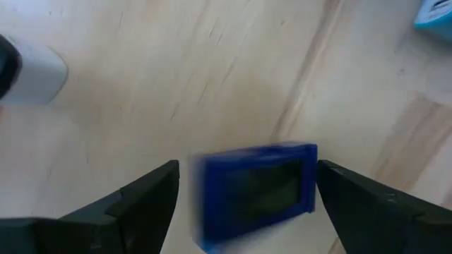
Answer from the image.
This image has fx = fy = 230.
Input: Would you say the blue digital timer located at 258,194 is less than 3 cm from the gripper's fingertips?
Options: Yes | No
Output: Yes
